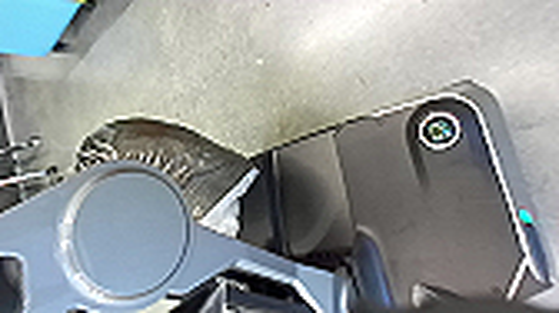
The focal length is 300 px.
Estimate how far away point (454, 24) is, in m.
0.656
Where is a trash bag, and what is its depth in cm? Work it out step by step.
Position in the image: (168, 158)
Edge pixels: (93, 135), (230, 186)
Size in the image = sqrt((230 - 93)**2 + (186 - 135)**2) = 146 px
Actual size ~ 23.5 cm
Distance from the camera = focal length * actual size / size in the image = 300 * 23.5 / 146 = 48.3 cm
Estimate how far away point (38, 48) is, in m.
1.641
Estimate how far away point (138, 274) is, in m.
0.255
